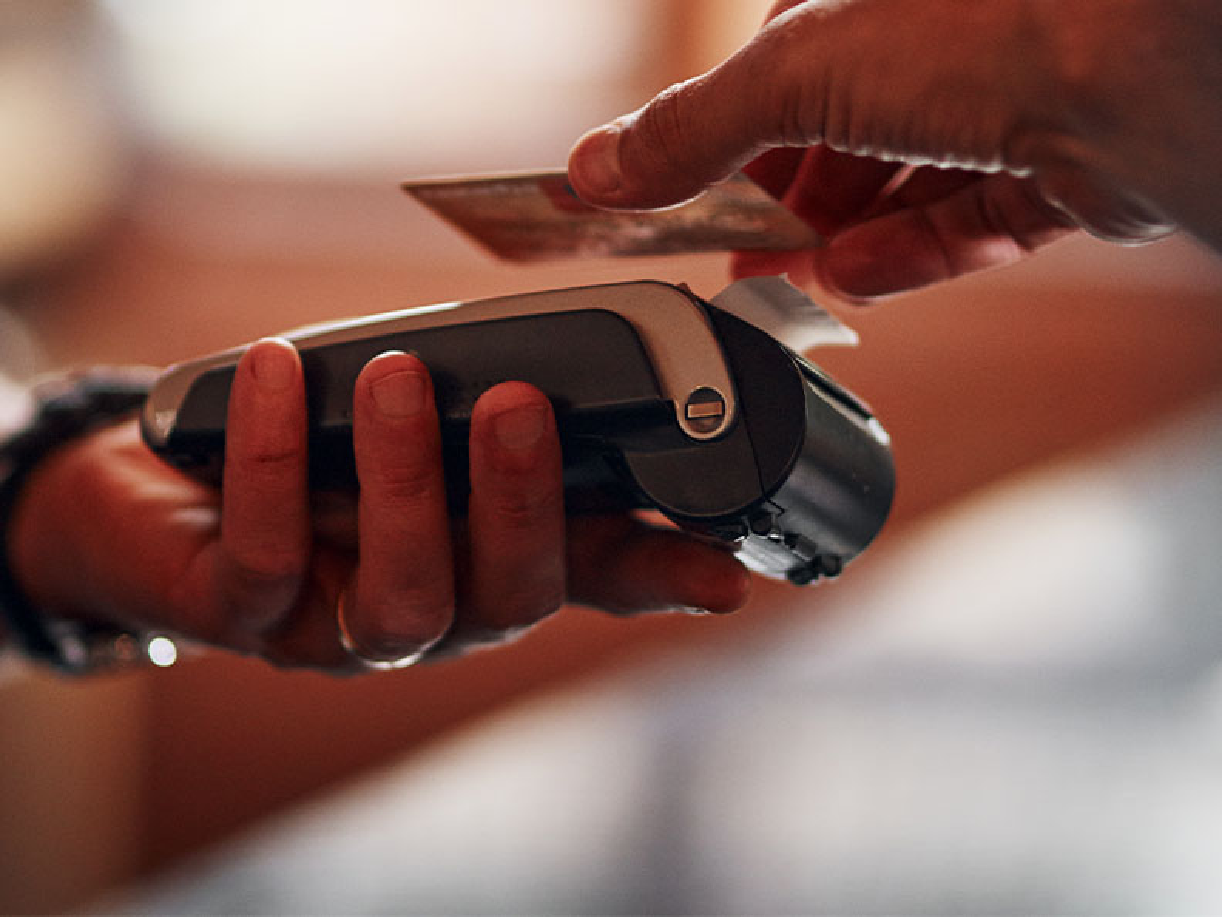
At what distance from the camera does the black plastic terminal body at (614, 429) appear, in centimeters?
23.5

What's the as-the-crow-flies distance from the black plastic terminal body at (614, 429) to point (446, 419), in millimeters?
32

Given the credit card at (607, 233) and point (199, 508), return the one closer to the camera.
credit card at (607, 233)

